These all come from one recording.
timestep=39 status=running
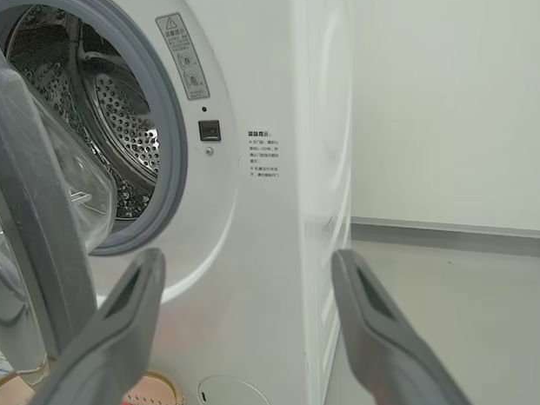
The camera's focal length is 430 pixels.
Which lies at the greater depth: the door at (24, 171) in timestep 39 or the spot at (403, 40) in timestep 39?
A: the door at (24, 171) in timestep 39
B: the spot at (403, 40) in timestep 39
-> B
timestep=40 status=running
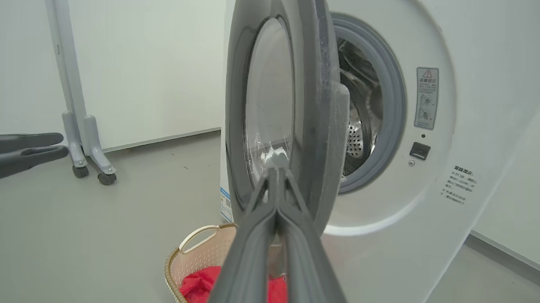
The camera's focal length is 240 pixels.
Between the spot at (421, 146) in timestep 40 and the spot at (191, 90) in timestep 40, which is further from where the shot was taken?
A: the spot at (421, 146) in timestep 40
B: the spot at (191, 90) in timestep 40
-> B
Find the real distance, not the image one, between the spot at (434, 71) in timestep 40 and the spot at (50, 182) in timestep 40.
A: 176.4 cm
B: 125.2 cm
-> B
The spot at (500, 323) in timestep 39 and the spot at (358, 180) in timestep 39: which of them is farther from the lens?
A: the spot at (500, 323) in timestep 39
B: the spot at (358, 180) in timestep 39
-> B
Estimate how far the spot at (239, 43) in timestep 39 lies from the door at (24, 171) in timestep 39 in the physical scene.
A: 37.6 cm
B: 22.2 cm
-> B
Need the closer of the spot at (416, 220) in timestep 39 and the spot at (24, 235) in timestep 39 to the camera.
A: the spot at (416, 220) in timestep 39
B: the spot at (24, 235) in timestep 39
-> B
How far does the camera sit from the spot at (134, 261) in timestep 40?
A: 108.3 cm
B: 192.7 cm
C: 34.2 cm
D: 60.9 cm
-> D
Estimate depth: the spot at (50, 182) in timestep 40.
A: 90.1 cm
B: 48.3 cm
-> A
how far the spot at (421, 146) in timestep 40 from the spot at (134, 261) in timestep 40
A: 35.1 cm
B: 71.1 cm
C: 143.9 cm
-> B
